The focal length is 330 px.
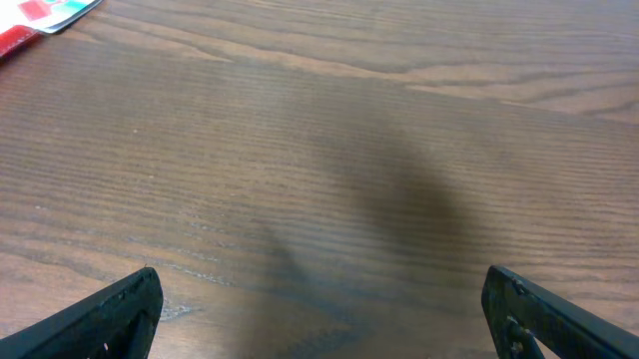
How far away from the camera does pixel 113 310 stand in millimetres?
77

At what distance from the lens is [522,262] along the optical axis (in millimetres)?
190

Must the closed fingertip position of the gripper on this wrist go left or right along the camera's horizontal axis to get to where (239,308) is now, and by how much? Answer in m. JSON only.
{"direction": "left", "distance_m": 0.040}

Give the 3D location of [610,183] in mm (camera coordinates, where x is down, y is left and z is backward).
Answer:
(4, -205, -224)

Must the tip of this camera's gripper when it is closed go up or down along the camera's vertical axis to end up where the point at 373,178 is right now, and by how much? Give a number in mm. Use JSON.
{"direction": "up", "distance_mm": 35}

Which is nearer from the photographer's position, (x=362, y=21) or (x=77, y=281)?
(x=77, y=281)

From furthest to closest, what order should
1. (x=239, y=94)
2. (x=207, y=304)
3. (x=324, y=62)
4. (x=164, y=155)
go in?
(x=324, y=62) > (x=239, y=94) > (x=164, y=155) > (x=207, y=304)

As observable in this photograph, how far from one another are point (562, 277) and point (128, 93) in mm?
309

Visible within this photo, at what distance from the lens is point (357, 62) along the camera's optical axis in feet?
0.882

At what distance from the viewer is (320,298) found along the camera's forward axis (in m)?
0.172

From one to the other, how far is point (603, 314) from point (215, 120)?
10.36 inches

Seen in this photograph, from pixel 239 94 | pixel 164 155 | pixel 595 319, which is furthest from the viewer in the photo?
pixel 239 94

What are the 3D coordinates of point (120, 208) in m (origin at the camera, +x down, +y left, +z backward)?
(0.018, 0.116, -0.190)

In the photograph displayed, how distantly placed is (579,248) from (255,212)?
0.200m

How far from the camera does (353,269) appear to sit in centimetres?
18.1

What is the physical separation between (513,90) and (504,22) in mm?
96

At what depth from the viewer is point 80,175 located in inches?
7.81

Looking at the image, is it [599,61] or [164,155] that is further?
[599,61]

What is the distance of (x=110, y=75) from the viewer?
24.2 centimetres

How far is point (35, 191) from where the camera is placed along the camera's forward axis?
0.191m

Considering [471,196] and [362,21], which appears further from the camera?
[362,21]

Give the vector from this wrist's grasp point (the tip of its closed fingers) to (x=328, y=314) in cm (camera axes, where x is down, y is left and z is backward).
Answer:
(3.6, -0.7, -7.4)

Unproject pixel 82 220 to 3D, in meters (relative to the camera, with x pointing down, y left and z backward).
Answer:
(0.025, 0.134, -0.184)

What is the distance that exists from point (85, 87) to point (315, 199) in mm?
189

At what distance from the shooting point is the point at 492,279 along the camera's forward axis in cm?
8.8

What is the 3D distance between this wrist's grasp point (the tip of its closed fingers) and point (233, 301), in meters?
0.090

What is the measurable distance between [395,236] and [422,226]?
0.019m
